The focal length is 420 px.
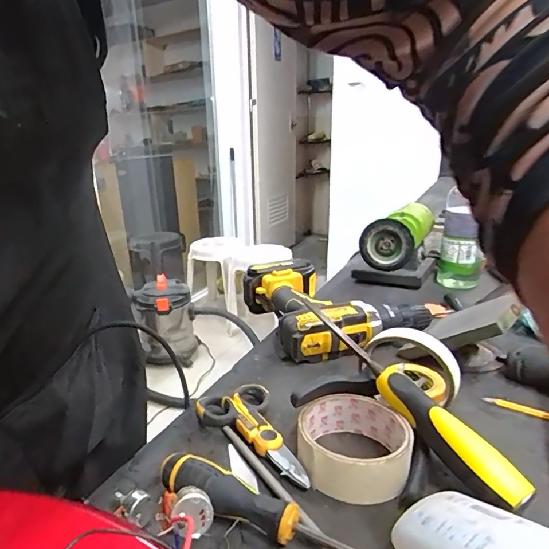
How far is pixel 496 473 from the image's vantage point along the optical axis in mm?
304

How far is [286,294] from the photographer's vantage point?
0.603 metres

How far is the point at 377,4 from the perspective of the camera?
0.194 metres

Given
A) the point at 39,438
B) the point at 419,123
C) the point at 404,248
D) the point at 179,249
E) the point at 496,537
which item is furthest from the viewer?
the point at 179,249

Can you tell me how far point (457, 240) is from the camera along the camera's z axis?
713mm

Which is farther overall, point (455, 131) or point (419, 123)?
point (419, 123)

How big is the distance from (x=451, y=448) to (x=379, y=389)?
7.3 centimetres

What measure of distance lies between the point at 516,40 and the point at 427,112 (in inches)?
2.73

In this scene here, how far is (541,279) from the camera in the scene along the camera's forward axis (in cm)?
14.4

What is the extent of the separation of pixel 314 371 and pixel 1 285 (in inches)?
14.19

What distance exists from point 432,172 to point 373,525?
1.956m

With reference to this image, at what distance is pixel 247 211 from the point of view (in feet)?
9.664

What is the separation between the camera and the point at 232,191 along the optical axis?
292.3cm

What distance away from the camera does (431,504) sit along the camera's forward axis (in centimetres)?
27.1

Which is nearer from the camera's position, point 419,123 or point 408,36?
point 408,36

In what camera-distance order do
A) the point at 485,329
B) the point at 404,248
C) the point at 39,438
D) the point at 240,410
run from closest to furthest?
the point at 39,438 → the point at 240,410 → the point at 485,329 → the point at 404,248

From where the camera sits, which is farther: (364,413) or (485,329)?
(485,329)

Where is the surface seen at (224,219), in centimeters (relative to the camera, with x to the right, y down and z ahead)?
(-35.6, -37.1, 289.6)

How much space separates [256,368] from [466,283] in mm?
445

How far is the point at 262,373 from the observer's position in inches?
19.14

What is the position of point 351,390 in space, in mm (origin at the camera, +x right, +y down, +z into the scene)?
(66, 104, 374)

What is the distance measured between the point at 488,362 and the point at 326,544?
329 millimetres

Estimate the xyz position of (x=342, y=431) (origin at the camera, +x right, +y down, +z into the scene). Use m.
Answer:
(0.061, 0.144, 0.383)
